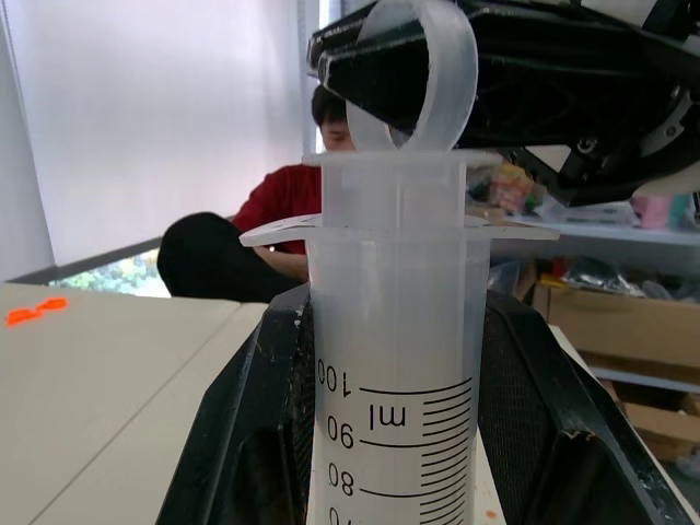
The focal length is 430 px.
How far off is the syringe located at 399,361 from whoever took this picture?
79 millimeters
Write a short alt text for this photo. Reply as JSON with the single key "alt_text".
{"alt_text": "Black robot grippers holding a large upside-down-labelled syringe above a pale table, with a person in the background"}
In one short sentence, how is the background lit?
Bright light comes through the pale window blind on the left, while the shelves on the right are dimmer.
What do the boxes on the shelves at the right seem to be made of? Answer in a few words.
Brown cardboard
